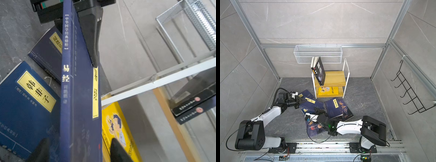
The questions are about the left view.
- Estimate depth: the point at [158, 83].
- 25.9 cm
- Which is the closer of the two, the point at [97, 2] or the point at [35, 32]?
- The point at [97, 2]
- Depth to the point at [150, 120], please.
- 62.2 cm
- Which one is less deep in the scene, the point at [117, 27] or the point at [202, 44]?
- The point at [202, 44]
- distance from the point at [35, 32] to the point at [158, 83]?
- 32.4 cm
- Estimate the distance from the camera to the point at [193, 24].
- 54.4 cm
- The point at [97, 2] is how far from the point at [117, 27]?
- 53.3 cm
